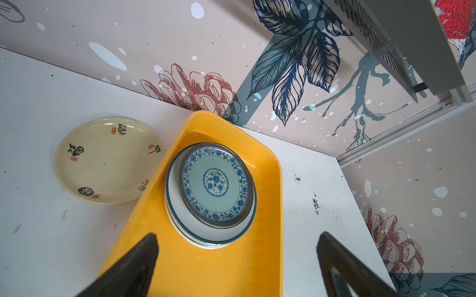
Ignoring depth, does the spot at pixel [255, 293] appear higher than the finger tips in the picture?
No.
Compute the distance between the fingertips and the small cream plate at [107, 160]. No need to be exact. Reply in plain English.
From the fingertips, the distance to the small cream plate at [107, 160] comes to 29 centimetres.
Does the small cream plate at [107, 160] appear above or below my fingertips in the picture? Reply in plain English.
The small cream plate at [107, 160] appears above the fingertips in the picture.
